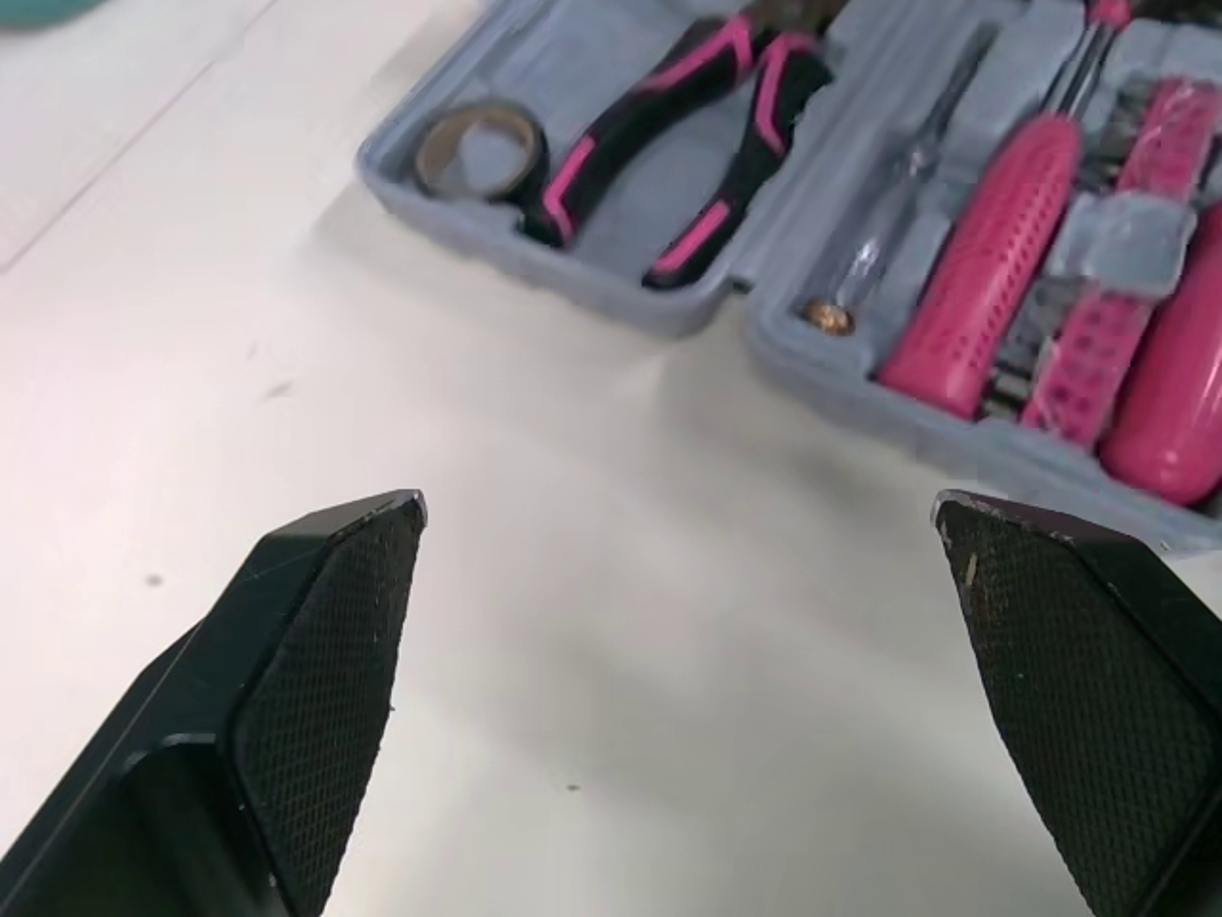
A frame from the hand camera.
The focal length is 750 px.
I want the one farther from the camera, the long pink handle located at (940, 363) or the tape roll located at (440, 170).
Looks like the tape roll.
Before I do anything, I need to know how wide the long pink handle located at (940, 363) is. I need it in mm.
Approximately 22 millimeters.
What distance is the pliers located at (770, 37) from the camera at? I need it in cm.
Estimated at 23.3 centimeters.
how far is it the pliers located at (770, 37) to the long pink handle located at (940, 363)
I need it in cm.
Somewhere around 12.6 centimeters.
